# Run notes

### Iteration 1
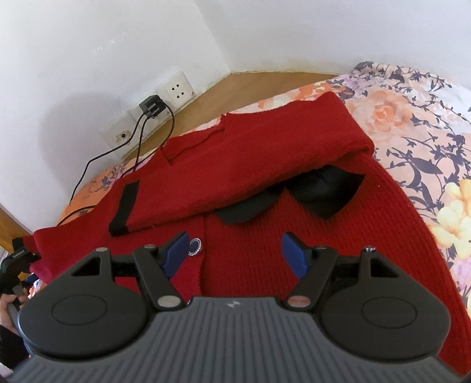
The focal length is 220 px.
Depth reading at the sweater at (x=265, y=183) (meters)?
0.233
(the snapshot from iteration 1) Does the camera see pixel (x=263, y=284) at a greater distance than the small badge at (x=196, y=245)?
no

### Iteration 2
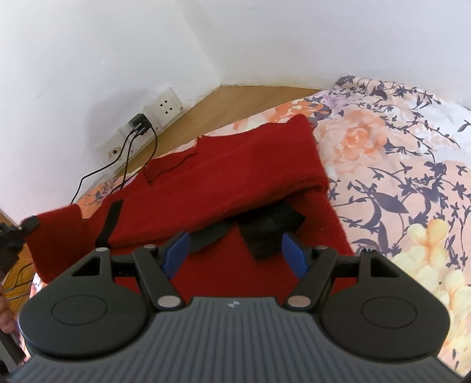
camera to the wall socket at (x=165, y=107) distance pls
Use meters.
0.569
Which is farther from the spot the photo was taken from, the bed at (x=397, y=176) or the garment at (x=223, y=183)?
garment

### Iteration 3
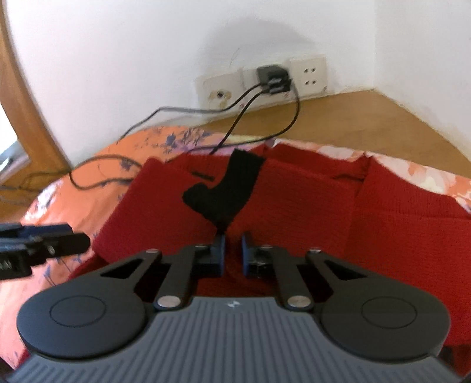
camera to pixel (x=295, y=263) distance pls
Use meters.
0.083
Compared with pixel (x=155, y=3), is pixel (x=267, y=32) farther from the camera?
yes
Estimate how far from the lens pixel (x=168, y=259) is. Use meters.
0.087

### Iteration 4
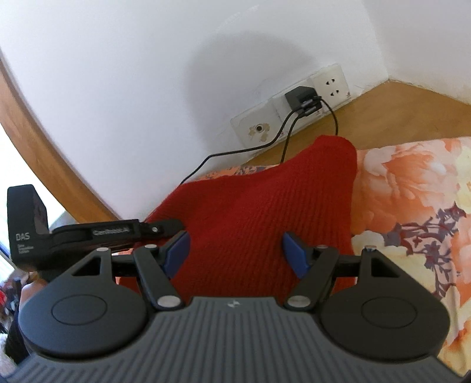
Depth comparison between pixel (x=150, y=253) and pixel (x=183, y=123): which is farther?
pixel (x=183, y=123)
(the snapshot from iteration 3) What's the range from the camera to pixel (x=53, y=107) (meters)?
0.311
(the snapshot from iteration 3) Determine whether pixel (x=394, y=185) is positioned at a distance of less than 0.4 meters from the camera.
yes
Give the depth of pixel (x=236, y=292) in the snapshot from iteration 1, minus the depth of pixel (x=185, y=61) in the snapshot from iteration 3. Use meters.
-0.156
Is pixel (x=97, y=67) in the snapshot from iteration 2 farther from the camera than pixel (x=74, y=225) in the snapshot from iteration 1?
yes
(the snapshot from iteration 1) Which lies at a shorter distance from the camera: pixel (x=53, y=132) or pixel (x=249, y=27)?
pixel (x=53, y=132)
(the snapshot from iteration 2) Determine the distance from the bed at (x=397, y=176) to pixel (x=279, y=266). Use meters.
0.166
